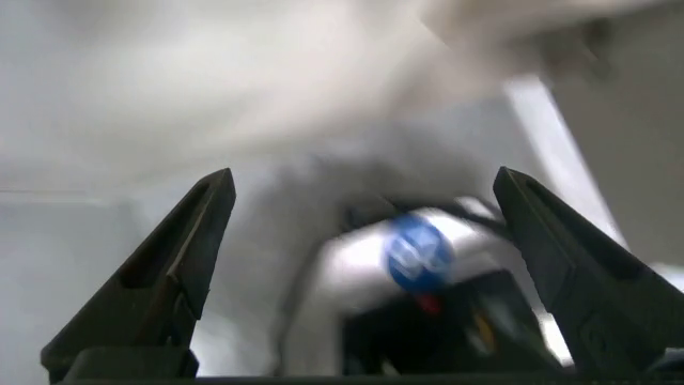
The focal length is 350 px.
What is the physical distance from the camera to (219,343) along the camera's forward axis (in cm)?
68.9

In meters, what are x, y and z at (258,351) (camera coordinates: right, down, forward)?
(-0.178, 0.318, 0.705)

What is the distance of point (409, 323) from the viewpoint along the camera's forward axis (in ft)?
1.65

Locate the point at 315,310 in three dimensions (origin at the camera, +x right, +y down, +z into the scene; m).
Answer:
(-0.040, 0.159, 0.480)

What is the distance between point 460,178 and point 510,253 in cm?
26.2

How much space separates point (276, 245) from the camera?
0.68 m

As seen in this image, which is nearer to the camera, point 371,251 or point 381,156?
point 371,251

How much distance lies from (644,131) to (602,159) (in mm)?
104

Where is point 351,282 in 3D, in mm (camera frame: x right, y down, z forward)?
(9, 120, 482)

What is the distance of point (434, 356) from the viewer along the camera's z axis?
19.72 inches

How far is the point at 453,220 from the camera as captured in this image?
499mm

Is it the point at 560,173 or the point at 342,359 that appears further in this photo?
the point at 560,173

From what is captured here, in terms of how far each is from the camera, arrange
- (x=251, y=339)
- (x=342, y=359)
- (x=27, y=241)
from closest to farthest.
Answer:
(x=27, y=241) < (x=342, y=359) < (x=251, y=339)

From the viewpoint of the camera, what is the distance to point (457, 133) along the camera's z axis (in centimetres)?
73.5

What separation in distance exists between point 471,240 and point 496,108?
0.37 metres

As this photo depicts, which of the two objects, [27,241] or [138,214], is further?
[138,214]

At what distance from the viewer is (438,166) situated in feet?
2.42

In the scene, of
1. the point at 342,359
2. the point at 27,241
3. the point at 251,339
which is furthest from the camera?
the point at 251,339

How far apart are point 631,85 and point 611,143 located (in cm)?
11.4

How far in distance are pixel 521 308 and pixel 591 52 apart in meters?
0.43

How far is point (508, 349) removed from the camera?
47.8 cm

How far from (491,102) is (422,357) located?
53.2 cm

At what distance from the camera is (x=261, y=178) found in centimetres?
66.4
